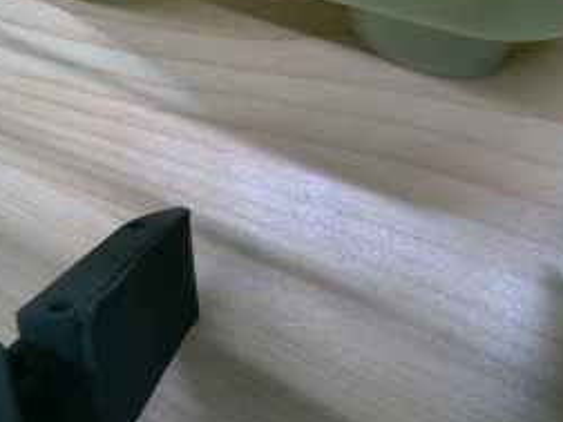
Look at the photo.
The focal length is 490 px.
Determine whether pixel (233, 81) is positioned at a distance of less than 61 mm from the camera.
no
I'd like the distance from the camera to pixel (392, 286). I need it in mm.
103 mm
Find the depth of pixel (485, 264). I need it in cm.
10.3 cm
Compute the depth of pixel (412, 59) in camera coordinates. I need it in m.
0.126 m
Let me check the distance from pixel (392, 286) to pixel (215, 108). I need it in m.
0.066 m
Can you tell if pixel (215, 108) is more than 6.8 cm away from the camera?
yes
